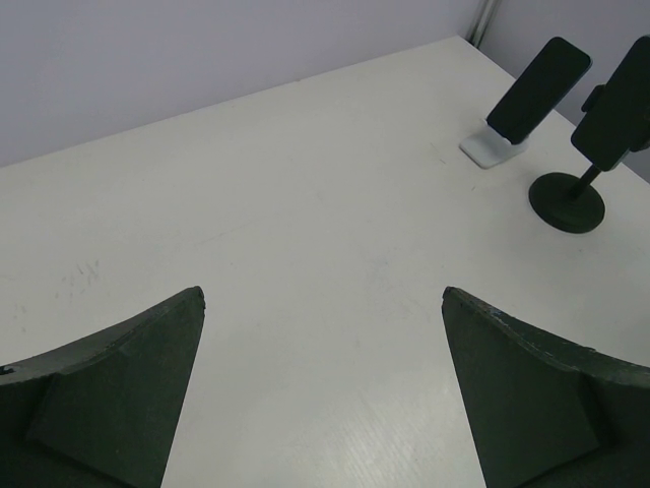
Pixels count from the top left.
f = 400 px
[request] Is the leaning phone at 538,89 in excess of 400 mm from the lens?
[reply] yes
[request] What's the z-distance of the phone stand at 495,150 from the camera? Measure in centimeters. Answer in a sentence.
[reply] The phone stand at 495,150 lies at roughly 66.0 cm from the camera.
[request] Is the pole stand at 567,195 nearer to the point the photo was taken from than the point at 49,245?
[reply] no
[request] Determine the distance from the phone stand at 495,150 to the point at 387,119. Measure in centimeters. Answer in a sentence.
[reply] From the phone stand at 495,150 to the point at 387,119 it is 18.8 cm.
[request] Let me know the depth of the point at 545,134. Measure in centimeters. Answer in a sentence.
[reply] The point at 545,134 appears at a camera distance of 70.2 cm.
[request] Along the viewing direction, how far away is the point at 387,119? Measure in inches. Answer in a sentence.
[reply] The range from the camera to the point at 387,119 is 27.1 in.
